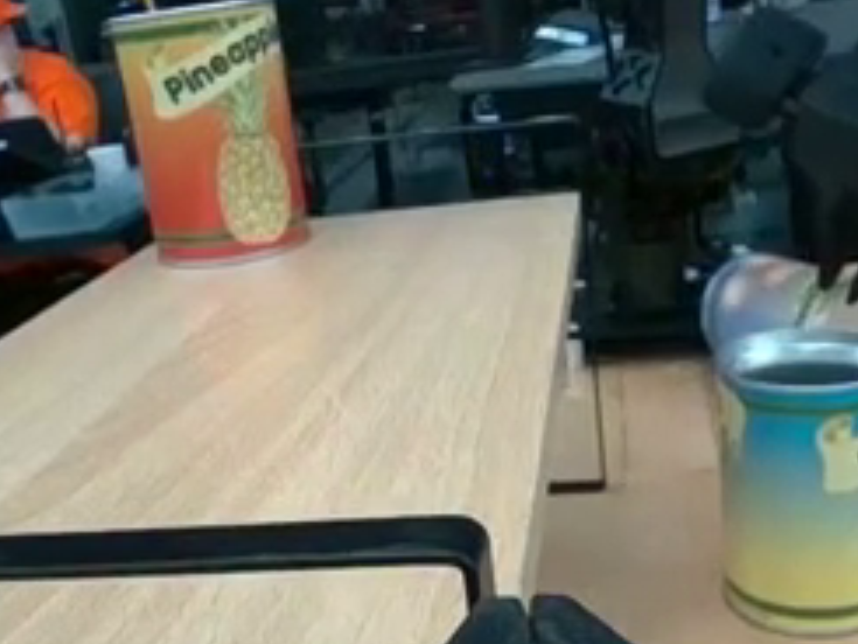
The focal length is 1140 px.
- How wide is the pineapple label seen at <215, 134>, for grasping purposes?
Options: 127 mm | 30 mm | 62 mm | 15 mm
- 62 mm
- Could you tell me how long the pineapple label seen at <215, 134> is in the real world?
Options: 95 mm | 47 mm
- 95 mm
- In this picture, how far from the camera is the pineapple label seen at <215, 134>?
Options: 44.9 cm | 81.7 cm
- 44.9 cm
